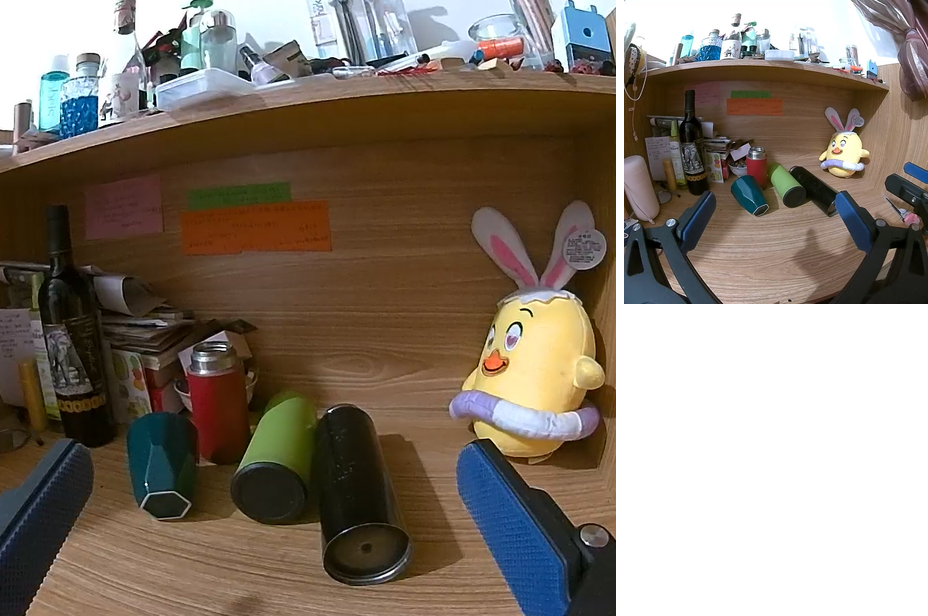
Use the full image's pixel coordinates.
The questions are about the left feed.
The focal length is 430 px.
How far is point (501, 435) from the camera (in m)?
0.37
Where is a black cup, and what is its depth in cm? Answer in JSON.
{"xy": [356, 491], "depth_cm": 29.6}
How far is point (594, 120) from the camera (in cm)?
29.9
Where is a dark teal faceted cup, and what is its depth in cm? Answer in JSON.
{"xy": [162, 463], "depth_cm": 36.1}
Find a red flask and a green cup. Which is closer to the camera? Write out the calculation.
Red flask: pixel (218, 407), depth ≈ 44.2 cm
Green cup: pixel (276, 463), depth ≈ 34.0 cm
Compare the depths: 34.0 < 44.2
Answer: green cup
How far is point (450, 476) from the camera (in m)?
0.39
